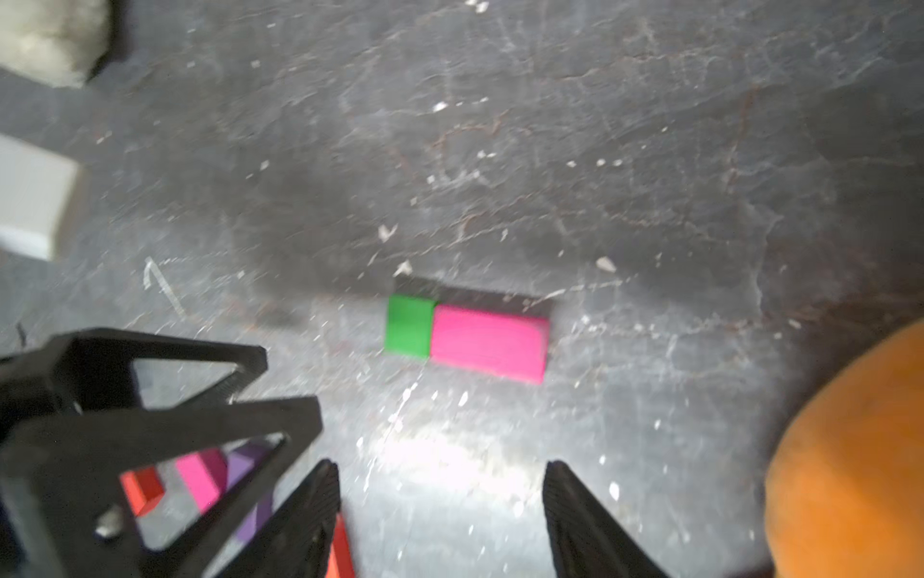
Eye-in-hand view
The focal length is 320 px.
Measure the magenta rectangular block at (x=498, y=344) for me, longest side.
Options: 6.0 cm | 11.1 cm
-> 6.0 cm
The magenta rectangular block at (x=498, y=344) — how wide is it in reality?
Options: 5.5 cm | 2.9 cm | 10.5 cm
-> 2.9 cm
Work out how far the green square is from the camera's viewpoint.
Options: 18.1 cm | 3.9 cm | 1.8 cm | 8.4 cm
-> 18.1 cm
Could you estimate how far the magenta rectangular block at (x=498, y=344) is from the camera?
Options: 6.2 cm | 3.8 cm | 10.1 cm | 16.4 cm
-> 16.4 cm
